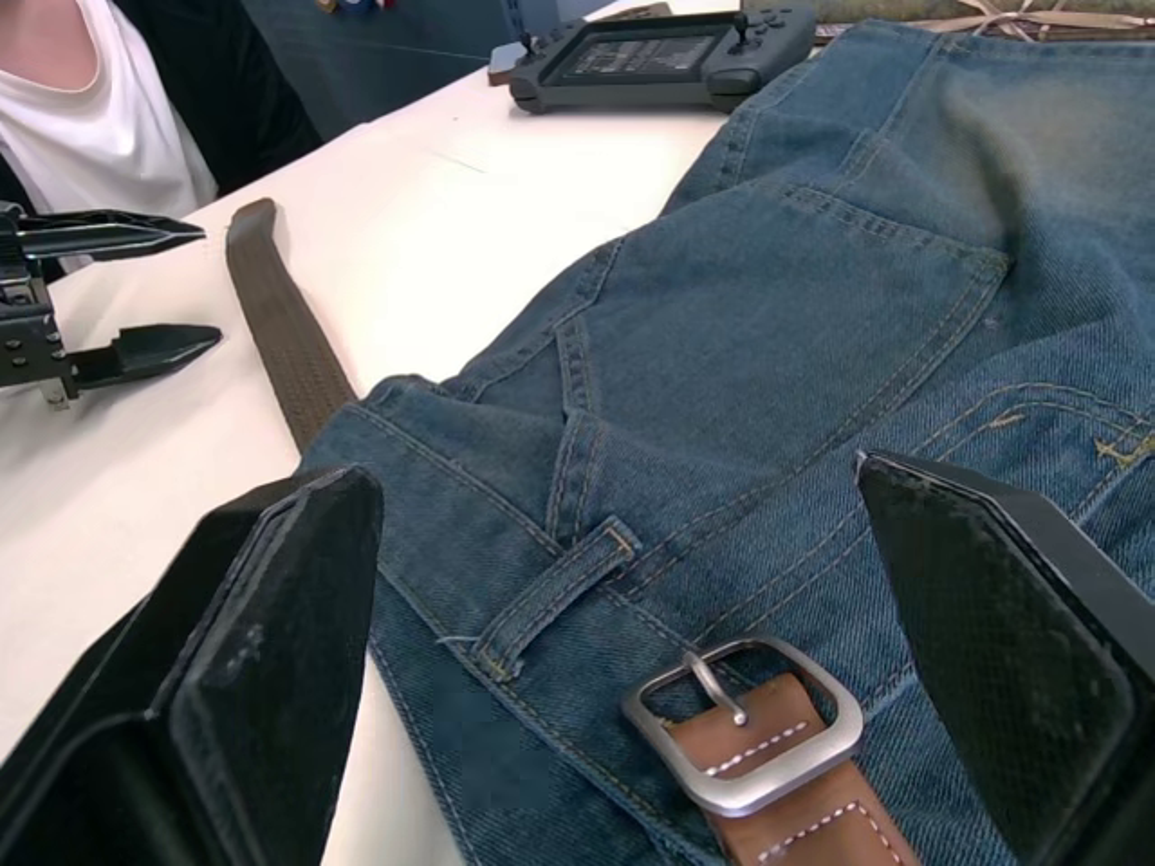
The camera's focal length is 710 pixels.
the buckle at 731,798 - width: 3.8cm
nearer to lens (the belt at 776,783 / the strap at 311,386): the belt
